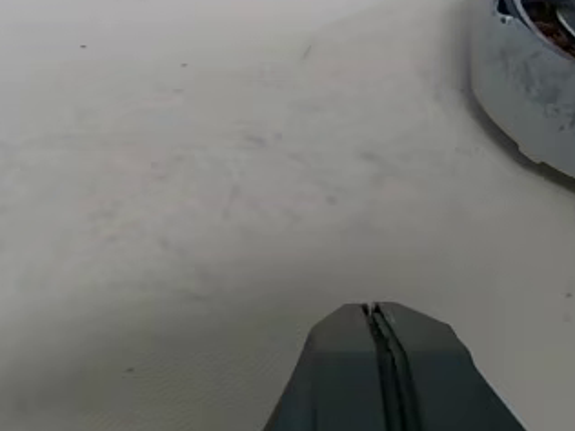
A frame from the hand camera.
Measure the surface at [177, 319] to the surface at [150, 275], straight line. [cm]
1.1 cm
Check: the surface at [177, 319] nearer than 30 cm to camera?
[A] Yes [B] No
[A] Yes
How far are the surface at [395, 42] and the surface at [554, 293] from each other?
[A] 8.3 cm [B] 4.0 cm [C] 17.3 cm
[A] 8.3 cm
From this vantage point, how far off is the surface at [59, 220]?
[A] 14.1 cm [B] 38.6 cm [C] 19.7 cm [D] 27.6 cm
[A] 14.1 cm
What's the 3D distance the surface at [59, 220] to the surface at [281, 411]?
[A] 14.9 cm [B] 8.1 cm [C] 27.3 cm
[B] 8.1 cm
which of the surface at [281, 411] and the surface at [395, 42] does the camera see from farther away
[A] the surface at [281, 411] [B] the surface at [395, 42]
[B] the surface at [395, 42]
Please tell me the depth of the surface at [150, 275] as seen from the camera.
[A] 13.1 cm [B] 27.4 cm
[A] 13.1 cm
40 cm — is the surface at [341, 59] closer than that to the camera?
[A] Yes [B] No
[A] Yes
